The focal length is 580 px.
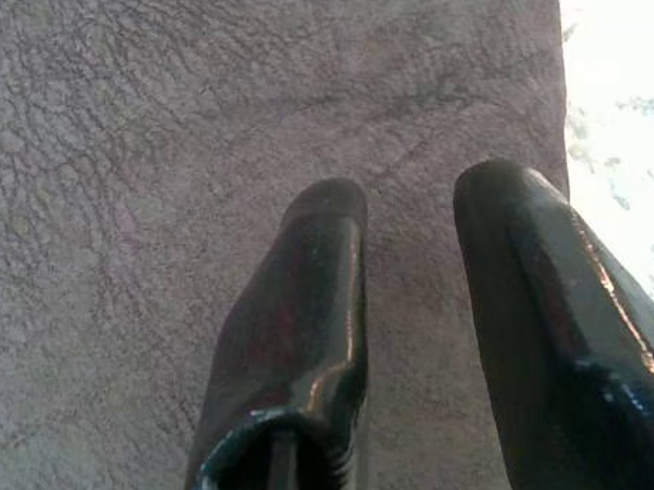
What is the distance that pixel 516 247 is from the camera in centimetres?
7.1

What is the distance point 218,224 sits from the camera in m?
0.126

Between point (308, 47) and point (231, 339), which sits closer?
point (231, 339)

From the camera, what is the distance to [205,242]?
0.412ft

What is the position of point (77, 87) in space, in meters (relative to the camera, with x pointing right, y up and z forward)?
(-0.060, 0.038, 0.136)

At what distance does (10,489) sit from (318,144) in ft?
0.329

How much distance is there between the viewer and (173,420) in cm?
12.2

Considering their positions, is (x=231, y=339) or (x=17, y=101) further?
(x=17, y=101)

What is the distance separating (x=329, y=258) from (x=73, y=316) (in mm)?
77

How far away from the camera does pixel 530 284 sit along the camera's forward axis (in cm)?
6.6

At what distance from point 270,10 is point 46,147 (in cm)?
6.2

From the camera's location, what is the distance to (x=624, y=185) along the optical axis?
70.9 cm

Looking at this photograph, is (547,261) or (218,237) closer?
(547,261)

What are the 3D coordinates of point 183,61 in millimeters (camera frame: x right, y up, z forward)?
(-34, 44, 135)

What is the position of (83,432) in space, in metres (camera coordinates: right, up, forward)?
(-0.052, -0.040, 0.124)

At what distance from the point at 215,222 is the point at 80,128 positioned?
41 millimetres

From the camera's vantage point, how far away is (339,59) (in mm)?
135

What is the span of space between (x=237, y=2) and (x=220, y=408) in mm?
107

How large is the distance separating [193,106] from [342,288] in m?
0.082

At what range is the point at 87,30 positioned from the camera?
0.139m

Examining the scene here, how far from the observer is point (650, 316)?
0.209ft
